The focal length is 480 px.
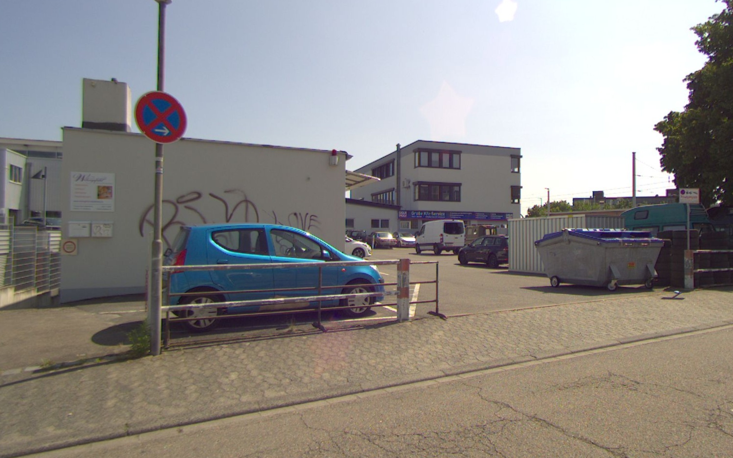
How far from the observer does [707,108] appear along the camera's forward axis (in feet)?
59.9

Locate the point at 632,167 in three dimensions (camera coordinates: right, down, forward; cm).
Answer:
(2638, -588, 4539)

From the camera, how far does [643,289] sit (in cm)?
1017

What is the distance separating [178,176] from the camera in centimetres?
1121

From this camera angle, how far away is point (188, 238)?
6.77 meters

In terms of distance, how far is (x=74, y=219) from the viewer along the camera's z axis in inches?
416

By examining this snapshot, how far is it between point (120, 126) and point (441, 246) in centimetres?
2510

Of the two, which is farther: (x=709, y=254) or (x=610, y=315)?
(x=709, y=254)

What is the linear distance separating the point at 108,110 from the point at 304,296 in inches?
289

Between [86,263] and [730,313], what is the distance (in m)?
12.8

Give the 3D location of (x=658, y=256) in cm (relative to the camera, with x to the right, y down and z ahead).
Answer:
(761, 70, 1192)

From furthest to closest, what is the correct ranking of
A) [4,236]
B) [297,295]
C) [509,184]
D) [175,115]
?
1. [509,184]
2. [4,236]
3. [297,295]
4. [175,115]

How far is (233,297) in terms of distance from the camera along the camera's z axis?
700 cm

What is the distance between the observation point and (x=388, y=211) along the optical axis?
5014cm

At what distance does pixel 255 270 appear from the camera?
279 inches

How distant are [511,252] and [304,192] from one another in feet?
35.1

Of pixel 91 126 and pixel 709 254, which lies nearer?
pixel 91 126

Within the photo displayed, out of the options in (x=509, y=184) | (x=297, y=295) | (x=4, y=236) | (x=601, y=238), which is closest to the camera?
(x=297, y=295)

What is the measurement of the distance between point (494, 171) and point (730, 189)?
36.0 metres

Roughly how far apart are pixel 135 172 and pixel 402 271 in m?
6.86

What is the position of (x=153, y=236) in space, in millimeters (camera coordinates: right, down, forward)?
(-4678, 154, 11104)

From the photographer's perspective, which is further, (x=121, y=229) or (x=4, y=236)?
(x=4, y=236)

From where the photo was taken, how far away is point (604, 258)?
1087 cm
